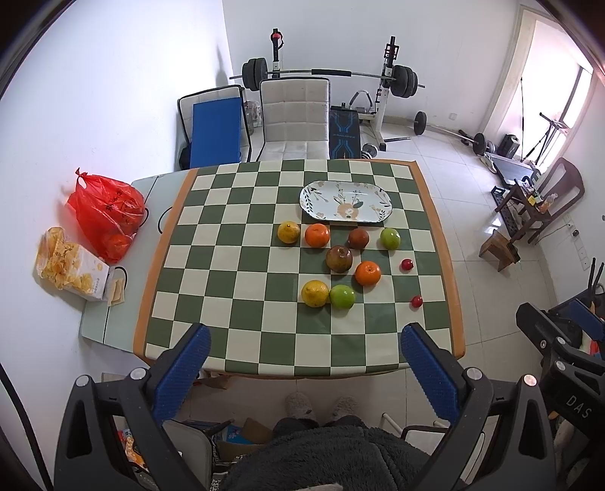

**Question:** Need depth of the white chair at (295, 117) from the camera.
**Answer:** 119.0cm

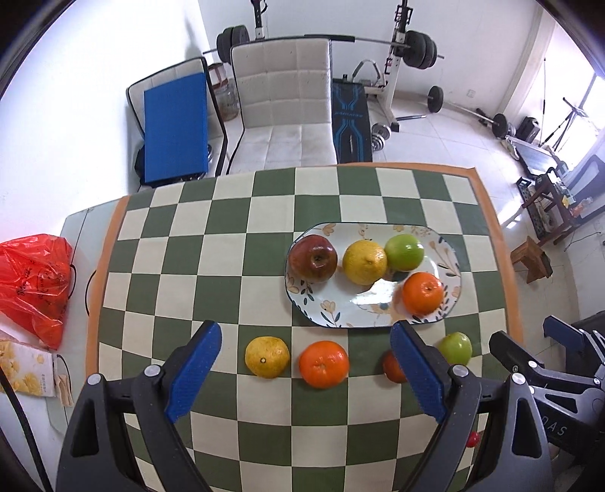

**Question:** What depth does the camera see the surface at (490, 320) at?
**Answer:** 30.3cm

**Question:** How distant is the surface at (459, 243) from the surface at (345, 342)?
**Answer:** 27.4cm

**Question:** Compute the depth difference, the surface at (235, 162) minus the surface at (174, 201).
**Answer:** 42.5cm

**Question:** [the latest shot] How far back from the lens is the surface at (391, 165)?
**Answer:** 44.0cm

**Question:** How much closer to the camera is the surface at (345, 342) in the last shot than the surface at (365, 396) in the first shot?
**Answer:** 69.8cm

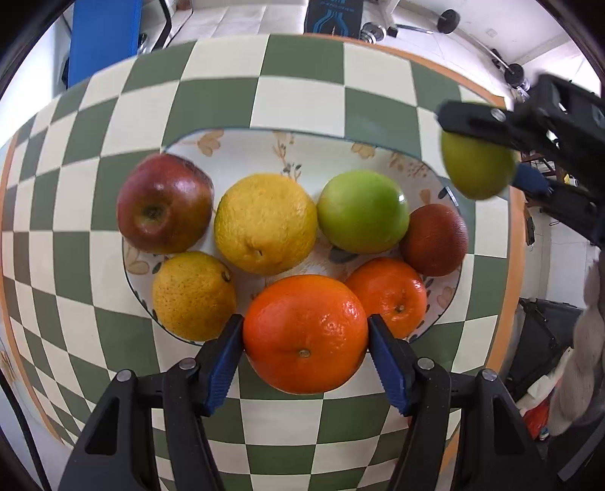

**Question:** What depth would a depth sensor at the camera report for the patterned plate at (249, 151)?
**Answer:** 15.1cm

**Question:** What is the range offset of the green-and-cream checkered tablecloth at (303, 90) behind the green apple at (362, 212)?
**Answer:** 4.2cm

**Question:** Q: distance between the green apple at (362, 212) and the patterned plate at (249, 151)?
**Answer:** 9.1cm

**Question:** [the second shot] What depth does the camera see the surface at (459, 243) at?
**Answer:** 36.0cm

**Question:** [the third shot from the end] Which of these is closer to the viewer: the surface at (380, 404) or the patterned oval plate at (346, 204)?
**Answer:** The patterned oval plate at (346, 204)

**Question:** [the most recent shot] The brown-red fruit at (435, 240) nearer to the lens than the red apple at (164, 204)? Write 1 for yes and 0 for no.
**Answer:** 0

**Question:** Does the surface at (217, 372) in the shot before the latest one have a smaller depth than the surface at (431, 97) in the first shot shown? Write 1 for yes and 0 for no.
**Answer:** 1

